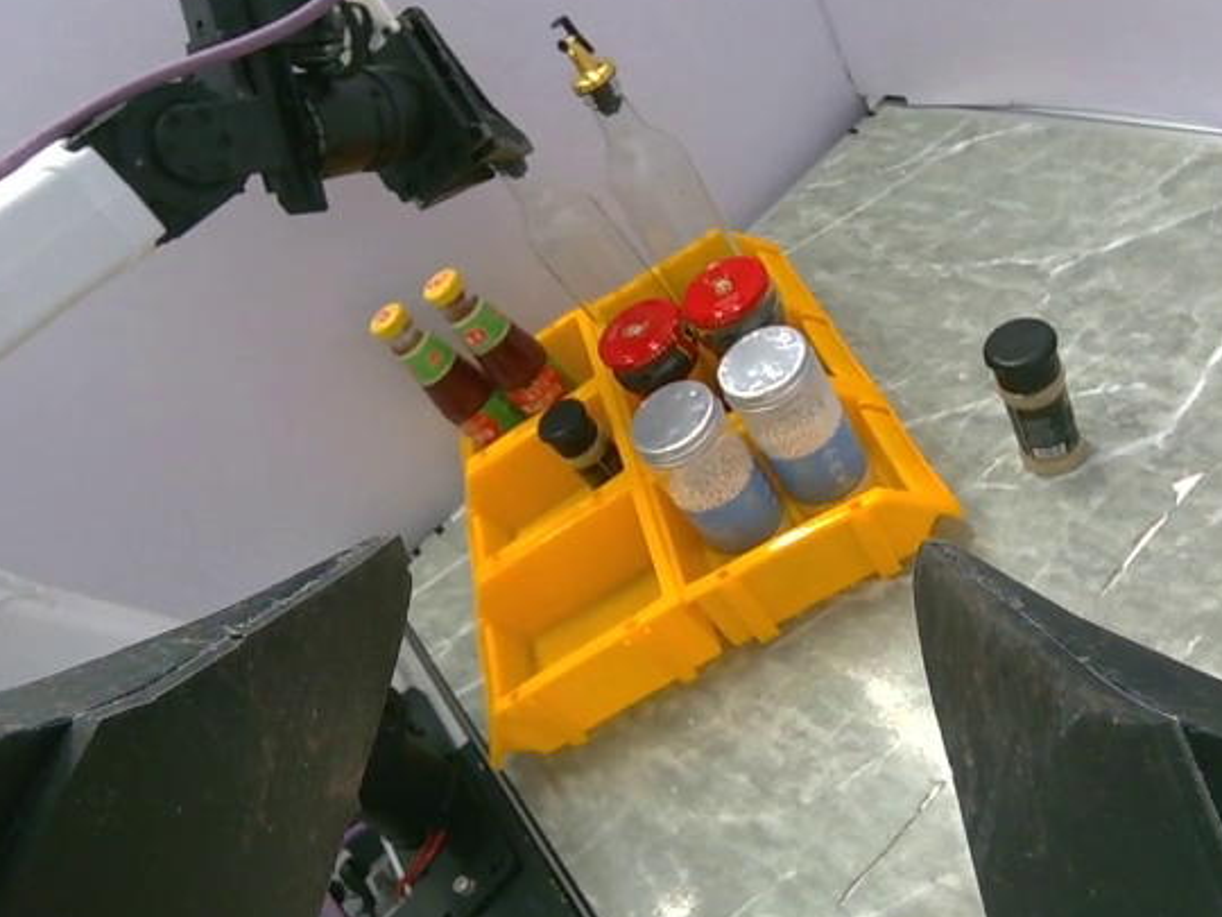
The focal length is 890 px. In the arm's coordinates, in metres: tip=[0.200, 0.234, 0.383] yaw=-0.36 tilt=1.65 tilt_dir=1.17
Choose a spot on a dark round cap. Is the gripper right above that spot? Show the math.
Dark round cap: pixel (1019, 352)
Where the gripper would land: below the picture
Error right in the picture ≈ 0.078 m
Error up in the picture ≈ 0.302 m
Picture right, in the arm's axes = (cos(yaw), sin(yaw)) = (cos(-0.36), sin(-0.36)) = (0.936, -0.352)
Picture up, in the arm's axes = (-sin(yaw), cos(yaw)) = (0.352, 0.936)
Move = error right × picture right + error up × picture up = 0.078 × (0.936, -0.352) + 0.302 × (0.352, 0.936) = (0.179, 0.255) m
Goal = tip + move = (0.200, 0.234) + (0.179, 0.255) = (0.379, 0.489) m
Length of the move = √(0.179² + 0.255²) = 0.312 m
Lined up (within 0.02 m)? 0.312 ≥ 0.02, so no
